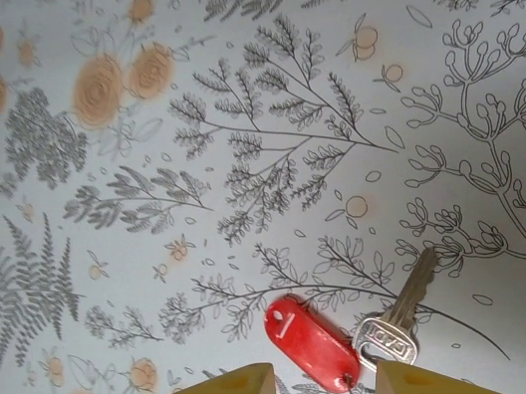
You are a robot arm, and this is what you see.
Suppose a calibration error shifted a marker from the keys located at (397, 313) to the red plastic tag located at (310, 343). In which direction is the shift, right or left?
left

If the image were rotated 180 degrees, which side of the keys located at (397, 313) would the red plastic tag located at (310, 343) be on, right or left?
right

